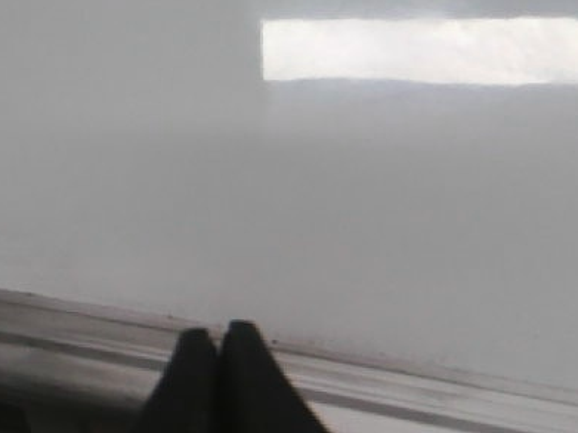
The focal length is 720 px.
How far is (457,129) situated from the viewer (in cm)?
20.4

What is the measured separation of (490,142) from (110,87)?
0.358ft

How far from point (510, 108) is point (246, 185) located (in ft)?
0.252

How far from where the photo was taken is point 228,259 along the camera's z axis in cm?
18.4

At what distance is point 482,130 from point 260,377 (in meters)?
0.132

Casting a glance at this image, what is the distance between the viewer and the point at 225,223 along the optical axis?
0.623ft

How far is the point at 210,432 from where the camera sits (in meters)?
0.084

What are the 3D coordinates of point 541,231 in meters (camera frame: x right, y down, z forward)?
(0.064, 0.004, 0.192)

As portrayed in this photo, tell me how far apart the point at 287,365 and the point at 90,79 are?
0.105m

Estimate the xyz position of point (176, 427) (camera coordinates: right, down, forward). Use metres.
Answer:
(-0.013, 0.024, 0.082)

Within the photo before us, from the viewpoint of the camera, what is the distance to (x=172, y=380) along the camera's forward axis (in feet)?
0.305

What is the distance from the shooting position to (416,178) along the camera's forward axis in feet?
0.650

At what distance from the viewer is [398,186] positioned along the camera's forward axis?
19.7 centimetres

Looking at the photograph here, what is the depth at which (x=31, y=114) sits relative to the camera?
206mm

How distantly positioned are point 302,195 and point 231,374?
104 millimetres

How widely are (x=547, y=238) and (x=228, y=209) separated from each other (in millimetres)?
81

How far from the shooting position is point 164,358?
170 mm

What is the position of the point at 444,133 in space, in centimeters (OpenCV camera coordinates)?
(4.3, -2.3, 20.4)
